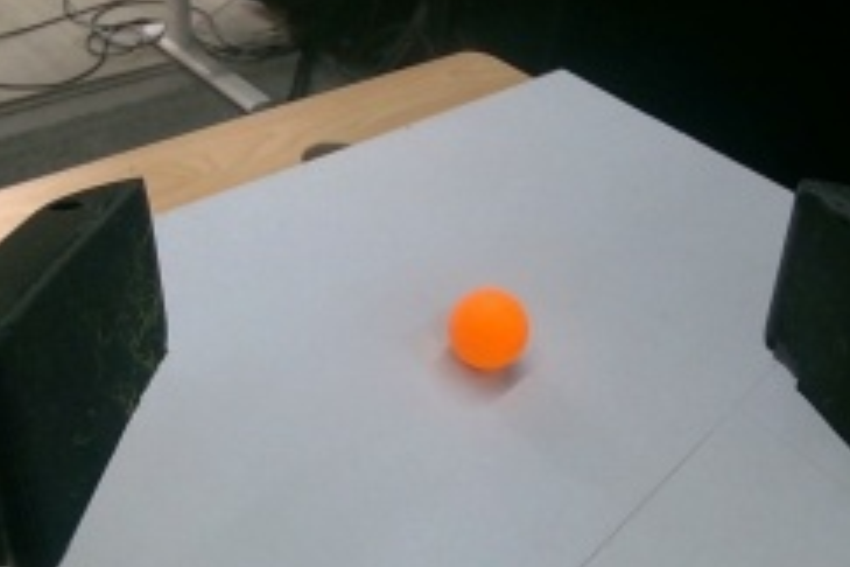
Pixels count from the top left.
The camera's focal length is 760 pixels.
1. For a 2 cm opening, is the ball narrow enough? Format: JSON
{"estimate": false}
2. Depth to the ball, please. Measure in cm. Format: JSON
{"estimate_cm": 36.3}
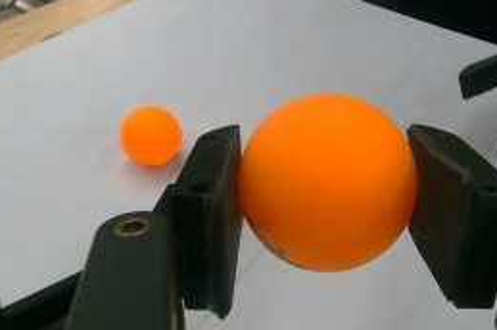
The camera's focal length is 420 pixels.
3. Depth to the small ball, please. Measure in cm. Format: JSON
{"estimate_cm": 26.4}
